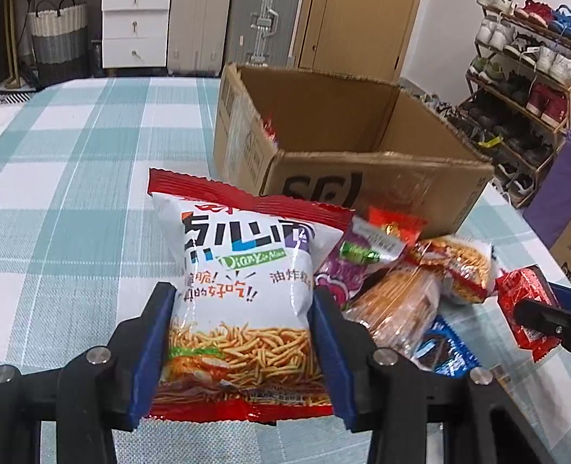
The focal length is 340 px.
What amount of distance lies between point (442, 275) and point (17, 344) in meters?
0.30

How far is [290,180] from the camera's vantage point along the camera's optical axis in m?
0.19

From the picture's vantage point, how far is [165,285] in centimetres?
10.5

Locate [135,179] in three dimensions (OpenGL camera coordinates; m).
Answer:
(-0.142, 0.049, -0.295)

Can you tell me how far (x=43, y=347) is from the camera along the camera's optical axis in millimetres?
159

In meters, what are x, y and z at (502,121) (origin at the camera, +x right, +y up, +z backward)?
(1.201, 0.557, -1.480)

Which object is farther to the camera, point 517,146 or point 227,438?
point 517,146

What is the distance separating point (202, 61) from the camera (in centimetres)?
155.1

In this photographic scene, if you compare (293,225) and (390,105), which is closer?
(293,225)

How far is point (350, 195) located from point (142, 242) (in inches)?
6.24

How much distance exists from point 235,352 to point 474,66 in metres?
1.99

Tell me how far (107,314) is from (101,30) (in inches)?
73.29

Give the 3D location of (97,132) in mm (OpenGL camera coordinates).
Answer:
(-220, 116, -340)

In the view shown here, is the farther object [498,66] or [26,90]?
[498,66]

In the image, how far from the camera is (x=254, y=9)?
1.40 metres

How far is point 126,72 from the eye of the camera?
1507 millimetres

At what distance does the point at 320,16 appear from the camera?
196.4 centimetres

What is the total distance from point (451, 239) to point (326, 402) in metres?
0.20

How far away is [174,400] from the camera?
10.2cm

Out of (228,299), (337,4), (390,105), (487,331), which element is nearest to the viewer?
(228,299)

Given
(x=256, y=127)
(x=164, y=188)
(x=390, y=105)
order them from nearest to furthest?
(x=164, y=188)
(x=256, y=127)
(x=390, y=105)

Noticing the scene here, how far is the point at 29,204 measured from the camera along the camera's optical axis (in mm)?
236

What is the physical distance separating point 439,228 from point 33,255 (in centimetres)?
33.2
